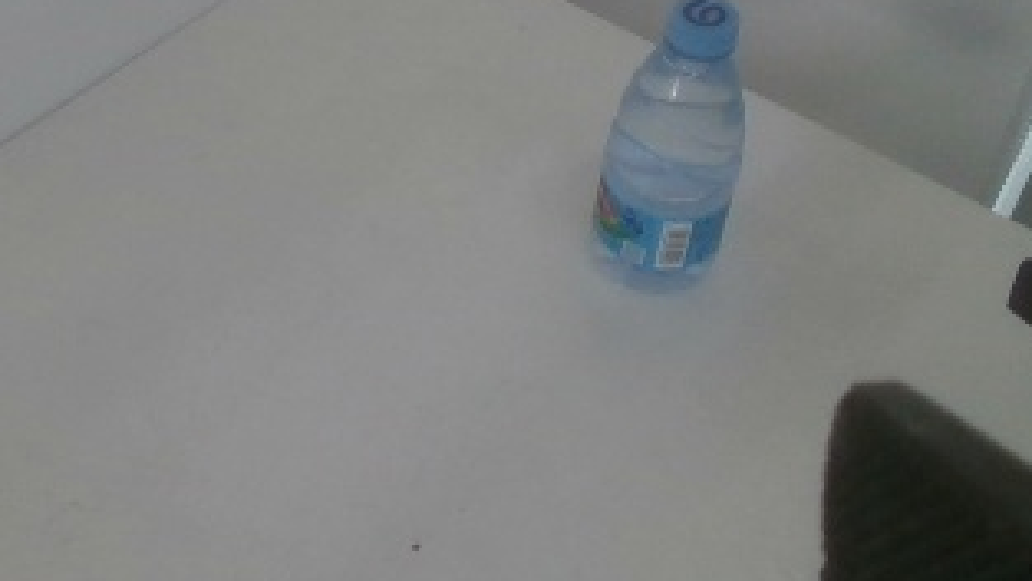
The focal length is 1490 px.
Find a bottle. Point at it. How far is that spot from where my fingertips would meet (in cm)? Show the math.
Where the fingertips would meet: at (365, 515), depth ~ 11.9 cm
Bottle: at (667, 150), depth ~ 66.9 cm
Forward = object depth - fingertip depth = 66.9 - 11.9 = 55.0 cm
Right of the fingertips ~ 15.4 cm
Down from the fingertips ~ -2.0 cm
Straight-line distance = sqrt(forward**2 + right**2 + down**2) = sqrt(55.0**2 + 15.4**2 + (-2.0)**2) = 57.2 cm
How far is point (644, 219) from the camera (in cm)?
69.6
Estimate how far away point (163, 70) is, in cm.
91.6
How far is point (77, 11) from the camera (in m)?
0.848
